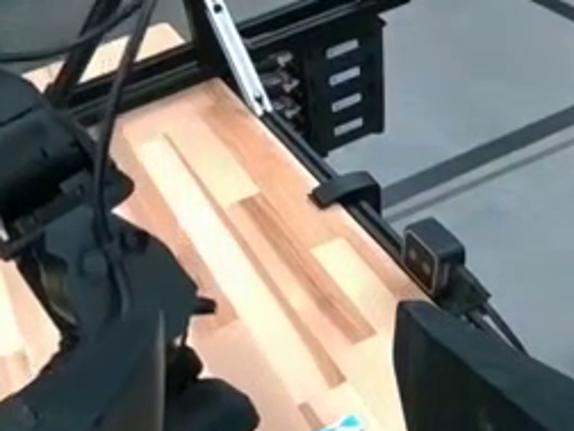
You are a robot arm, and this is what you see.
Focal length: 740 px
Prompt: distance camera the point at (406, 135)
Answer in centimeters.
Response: I'd say 220.5 centimeters.

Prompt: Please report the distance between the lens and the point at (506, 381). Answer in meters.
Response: 0.081 meters.

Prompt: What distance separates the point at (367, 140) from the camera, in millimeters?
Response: That's 2205 millimeters.

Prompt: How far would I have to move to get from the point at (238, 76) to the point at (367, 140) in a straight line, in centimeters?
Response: roughly 138.5 centimeters

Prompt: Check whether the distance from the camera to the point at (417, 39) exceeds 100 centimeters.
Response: yes

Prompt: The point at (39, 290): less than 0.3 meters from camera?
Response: no

